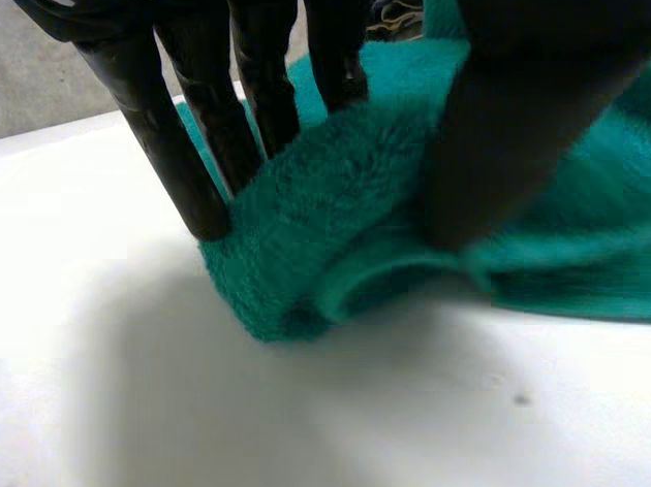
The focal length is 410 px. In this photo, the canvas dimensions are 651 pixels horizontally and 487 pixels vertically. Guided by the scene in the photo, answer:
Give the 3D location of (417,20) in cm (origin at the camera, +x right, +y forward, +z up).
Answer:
(12.2, 53.4, 29.6)

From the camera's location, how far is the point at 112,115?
593 millimetres

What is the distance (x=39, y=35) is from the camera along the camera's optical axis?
1.780 ft

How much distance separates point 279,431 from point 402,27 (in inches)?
21.65

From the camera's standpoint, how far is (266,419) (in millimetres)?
171

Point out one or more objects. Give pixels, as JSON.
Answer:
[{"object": "towel", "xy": [336, 201]}]

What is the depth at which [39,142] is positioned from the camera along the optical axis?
1.563 ft

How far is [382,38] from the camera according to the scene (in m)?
0.569

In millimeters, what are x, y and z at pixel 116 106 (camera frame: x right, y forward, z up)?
(-325, 628, 213)

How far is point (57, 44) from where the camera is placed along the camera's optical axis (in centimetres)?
55.8

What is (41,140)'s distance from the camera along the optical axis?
48.8cm

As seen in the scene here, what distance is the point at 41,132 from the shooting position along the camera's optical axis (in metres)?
0.543
